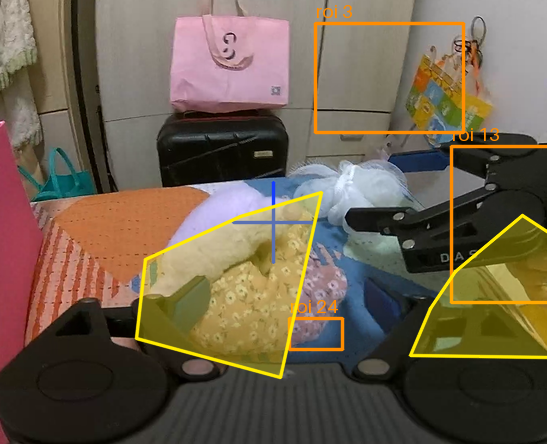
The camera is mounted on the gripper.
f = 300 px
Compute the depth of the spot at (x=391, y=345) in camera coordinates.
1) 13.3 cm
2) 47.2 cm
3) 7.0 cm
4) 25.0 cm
3)
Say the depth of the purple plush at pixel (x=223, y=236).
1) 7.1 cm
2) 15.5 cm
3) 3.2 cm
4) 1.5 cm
2)
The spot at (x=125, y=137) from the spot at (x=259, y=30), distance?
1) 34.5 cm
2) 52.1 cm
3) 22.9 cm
2)
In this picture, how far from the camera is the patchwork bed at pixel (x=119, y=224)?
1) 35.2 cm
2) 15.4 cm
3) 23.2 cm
3)
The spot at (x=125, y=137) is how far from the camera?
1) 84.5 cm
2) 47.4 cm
1)
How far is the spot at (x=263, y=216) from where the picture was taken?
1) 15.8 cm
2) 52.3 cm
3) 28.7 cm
1)
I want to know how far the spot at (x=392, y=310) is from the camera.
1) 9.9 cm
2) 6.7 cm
1)
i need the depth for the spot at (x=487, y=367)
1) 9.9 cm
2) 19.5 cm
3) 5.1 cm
3)
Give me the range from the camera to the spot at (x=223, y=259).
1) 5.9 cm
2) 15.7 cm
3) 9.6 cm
2)
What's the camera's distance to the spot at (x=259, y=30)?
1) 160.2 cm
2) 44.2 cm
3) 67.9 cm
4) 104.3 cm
3)
